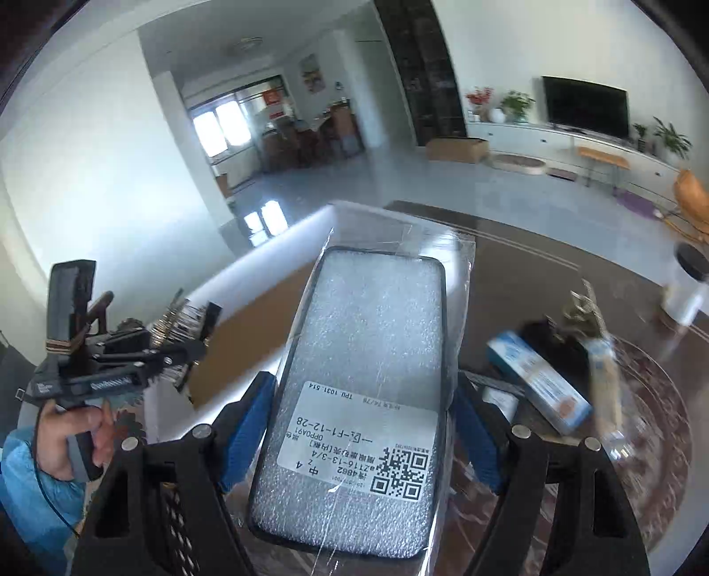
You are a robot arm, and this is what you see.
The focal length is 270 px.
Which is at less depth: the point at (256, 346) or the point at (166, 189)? The point at (256, 346) is the nearer one.
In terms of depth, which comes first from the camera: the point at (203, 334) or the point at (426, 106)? The point at (203, 334) is nearer the lens.
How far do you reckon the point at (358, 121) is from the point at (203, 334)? Roughly 464 cm.
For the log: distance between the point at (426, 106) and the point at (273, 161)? roughly 315 cm
